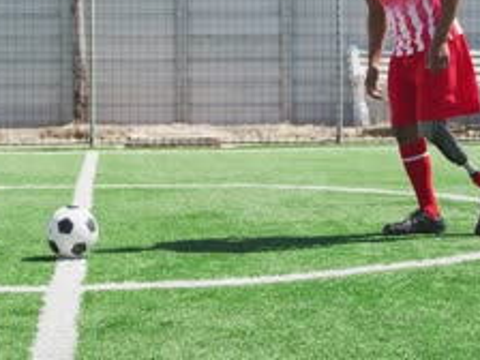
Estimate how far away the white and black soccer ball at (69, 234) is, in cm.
470.7
